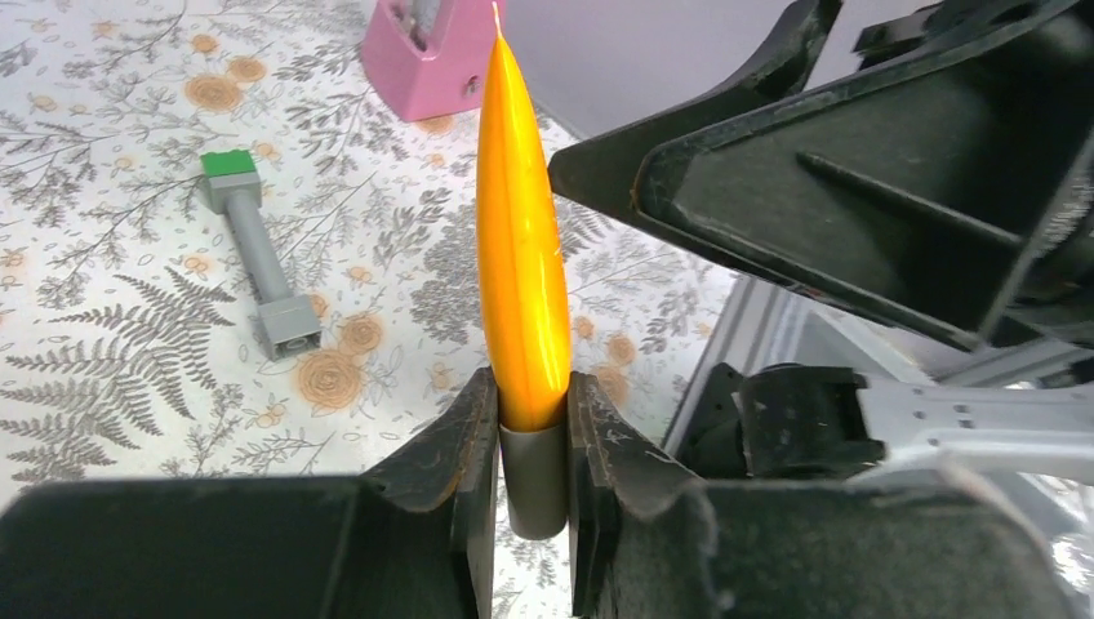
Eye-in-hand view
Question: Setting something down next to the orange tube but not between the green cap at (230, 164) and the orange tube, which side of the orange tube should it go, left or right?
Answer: right

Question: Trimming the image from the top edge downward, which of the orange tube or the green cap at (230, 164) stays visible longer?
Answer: the orange tube

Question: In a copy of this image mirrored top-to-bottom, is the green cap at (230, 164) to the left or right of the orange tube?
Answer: left

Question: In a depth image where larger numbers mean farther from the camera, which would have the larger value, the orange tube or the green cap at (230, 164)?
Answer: the green cap

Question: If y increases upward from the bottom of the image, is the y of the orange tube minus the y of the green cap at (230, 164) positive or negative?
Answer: negative

